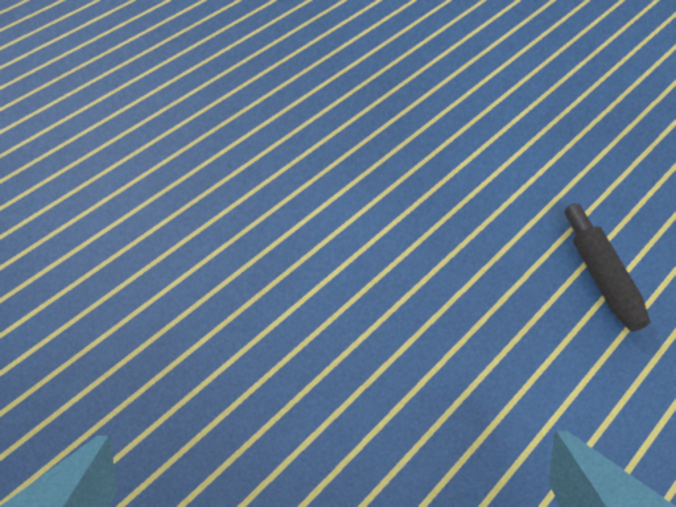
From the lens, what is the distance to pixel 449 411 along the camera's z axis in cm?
16.4

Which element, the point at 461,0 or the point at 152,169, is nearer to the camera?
the point at 152,169

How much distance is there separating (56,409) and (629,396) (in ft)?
0.491

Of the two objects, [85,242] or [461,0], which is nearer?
[85,242]

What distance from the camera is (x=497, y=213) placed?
200mm

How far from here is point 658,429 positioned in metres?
0.161

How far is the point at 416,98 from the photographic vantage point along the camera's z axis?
0.753ft

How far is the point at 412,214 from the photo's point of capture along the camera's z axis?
200mm

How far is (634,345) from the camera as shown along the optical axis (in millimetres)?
175

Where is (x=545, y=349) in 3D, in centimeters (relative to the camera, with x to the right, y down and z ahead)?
(5.7, 2.6, 17.4)

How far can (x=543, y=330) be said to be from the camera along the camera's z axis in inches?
6.97

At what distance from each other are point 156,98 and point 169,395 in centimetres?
11.5

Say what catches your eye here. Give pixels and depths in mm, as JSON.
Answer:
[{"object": "plug", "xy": [608, 270], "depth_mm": 178}]

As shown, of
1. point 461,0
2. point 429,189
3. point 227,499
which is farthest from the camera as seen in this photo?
point 461,0

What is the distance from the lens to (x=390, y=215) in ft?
0.653

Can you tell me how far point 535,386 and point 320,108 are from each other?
4.73 inches

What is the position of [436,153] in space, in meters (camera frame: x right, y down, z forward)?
(0.033, -0.034, 0.214)

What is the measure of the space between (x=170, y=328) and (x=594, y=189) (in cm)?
14.0
